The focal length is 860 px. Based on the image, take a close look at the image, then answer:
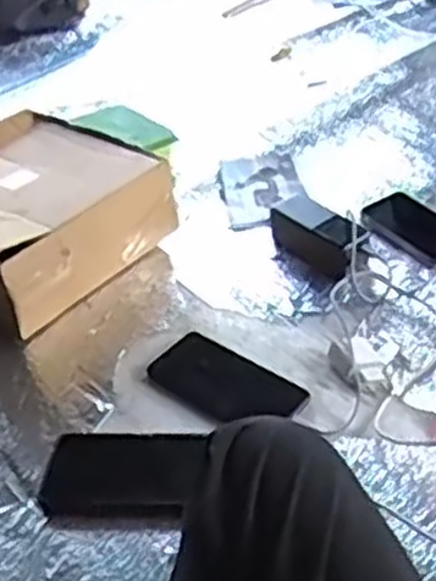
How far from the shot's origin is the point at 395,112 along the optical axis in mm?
1243

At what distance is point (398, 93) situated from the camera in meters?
1.272

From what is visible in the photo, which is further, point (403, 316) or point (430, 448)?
point (403, 316)

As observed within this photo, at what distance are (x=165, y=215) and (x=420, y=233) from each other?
12.21 inches

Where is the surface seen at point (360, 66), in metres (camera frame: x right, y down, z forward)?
(0.231, -0.364, 1.368)

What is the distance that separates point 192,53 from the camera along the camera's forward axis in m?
1.488

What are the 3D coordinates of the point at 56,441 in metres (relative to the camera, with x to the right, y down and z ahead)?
(-0.148, 0.139, 0.827)

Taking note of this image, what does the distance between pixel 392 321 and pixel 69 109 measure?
2.219ft

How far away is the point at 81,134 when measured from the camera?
3.542 feet

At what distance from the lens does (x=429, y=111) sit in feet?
4.089

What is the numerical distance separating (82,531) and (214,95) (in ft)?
2.571

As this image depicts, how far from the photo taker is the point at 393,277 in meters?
0.965

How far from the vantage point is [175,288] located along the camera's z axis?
0.982 m

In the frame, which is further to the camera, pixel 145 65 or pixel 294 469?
pixel 145 65

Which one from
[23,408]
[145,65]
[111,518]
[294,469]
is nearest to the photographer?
[294,469]

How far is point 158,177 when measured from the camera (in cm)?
102.3

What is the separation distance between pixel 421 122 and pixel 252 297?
1.438 feet

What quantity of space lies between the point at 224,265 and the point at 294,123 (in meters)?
0.311

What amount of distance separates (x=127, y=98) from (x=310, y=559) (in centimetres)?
98.0

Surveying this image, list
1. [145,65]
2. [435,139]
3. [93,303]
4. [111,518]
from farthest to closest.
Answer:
[145,65] > [435,139] > [93,303] > [111,518]

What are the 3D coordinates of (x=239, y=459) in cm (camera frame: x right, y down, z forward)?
(1.6, 11.5, 59.8)

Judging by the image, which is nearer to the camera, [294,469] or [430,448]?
[294,469]

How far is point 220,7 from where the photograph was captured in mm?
1604
